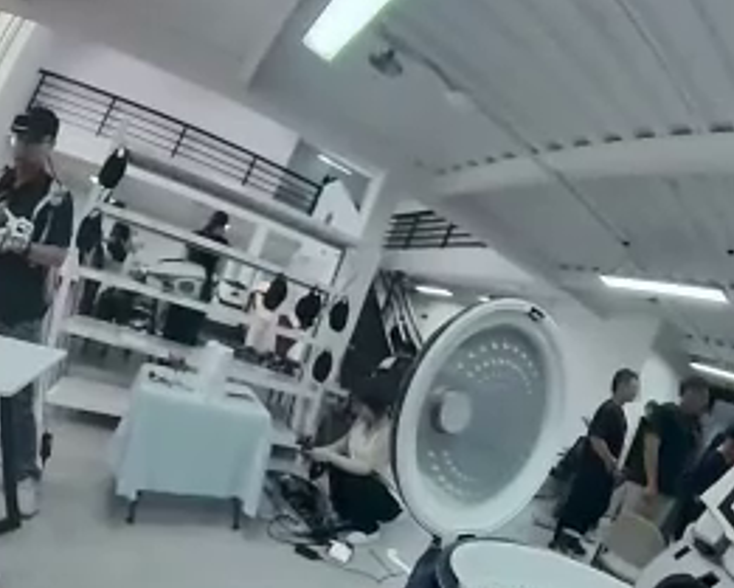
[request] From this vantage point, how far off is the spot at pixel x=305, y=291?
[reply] It's roughly 341 centimeters from the lens.
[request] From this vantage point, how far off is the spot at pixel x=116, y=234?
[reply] It's roughly 315 centimeters from the lens.
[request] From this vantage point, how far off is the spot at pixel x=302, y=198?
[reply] It's roughly 453 centimeters from the lens.
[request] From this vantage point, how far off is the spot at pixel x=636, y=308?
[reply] It's roughly 408 centimeters from the lens.
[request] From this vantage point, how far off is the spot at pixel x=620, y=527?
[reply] It's roughly 180 centimeters from the lens.
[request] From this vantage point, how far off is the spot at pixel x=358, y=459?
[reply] It's roughly 237 centimeters from the lens.
